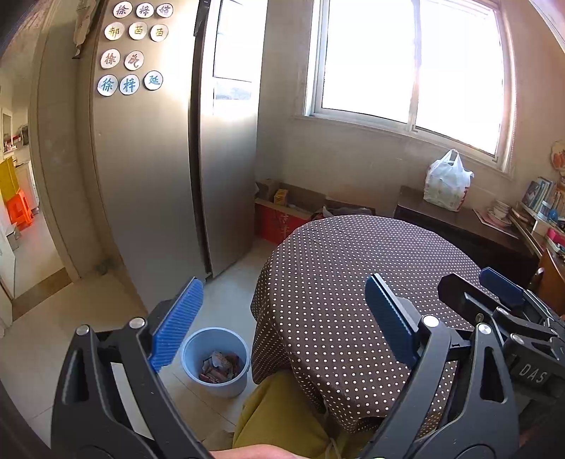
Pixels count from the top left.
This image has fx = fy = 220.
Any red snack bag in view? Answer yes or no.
no

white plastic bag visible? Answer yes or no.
yes

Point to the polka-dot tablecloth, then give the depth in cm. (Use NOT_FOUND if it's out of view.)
x=353, y=282, 37 cm

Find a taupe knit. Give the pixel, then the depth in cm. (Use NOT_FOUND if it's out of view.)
NOT_FOUND

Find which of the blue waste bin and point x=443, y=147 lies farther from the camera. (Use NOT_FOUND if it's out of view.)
point x=443, y=147

